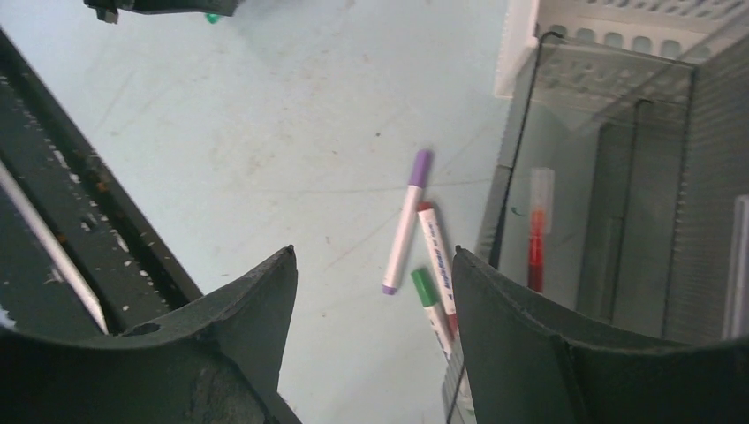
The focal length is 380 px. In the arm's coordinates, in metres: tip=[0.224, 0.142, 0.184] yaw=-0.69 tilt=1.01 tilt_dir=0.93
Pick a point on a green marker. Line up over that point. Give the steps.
Green marker: at (425, 287)
Going straight down, the gripper lands at: (389, 255)
Gap right in the picture ≈ 0.029 m
Gap up in the picture ≈ -0.025 m
Picture right, in the arm's axes = (cos(yaw), sin(yaw)) = (cos(-0.69), sin(-0.69)) = (0.771, -0.637)
Picture up, in the arm's axes = (-sin(yaw), cos(yaw)) = (0.637, 0.771)
Move = gap right * picture right + gap up * picture up = 0.029 * (0.771, -0.637) + (-0.025) * (0.637, 0.771) = (0.006, -0.038) m
Goal = tip + move = (0.224, 0.142) + (0.006, -0.038) = (0.230, 0.104) m
Distance to move = sqrt(0.006^2 + (-0.038)^2) = 0.038 m
Already lined up (within 0.02 m)? 0.038 >= 0.02, so no
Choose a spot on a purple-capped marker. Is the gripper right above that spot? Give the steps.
Purple-capped marker: at (404, 233)
Going straight down, the gripper lands at: (389, 255)
Gap right in the picture ≈ 0.012 m
Gap up in the picture ≈ 0.018 m
Picture right, in the arm's axes = (cos(yaw), sin(yaw)) = (cos(-0.69), sin(-0.69)) = (0.771, -0.637)
Picture up, in the arm's axes = (-sin(yaw), cos(yaw)) = (0.637, 0.771)
Move = gap right * picture right + gap up * picture up = 0.012 * (0.771, -0.637) + 0.018 * (0.637, 0.771) = (0.021, 0.006) m
Goal = tip + move = (0.224, 0.142) + (0.021, 0.006) = (0.245, 0.148) m
Distance to move = sqrt(0.021^2 + 0.006^2) = 0.022 m
Lined up (within 0.02 m)? 0.022 >= 0.02, so no
